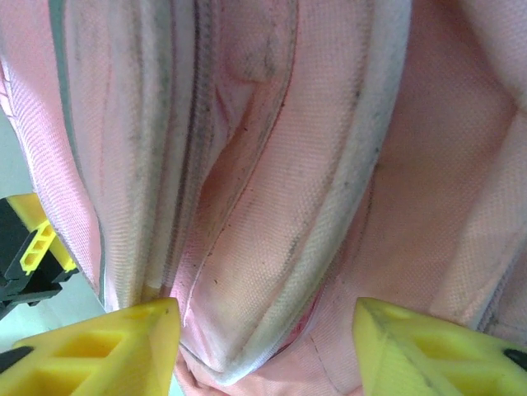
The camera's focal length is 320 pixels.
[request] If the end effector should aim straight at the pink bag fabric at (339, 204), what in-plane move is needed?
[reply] 0.7 inches right / 1.4 inches up
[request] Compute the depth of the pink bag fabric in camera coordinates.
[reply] 3.2 inches
